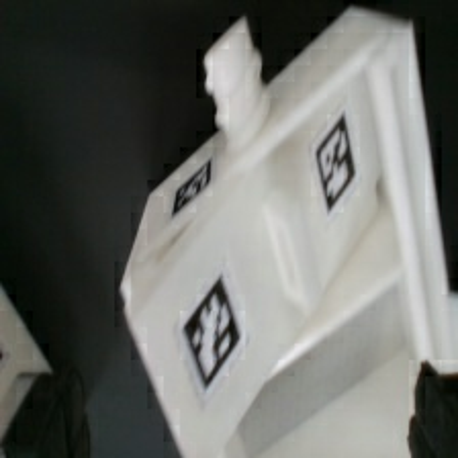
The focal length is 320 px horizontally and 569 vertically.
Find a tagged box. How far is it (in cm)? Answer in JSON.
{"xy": [256, 246], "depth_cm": 14.1}
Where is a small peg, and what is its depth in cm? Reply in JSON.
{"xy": [236, 78], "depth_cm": 13.5}
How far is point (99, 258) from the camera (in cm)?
19.2
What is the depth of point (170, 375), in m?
0.129
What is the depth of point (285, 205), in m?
0.131
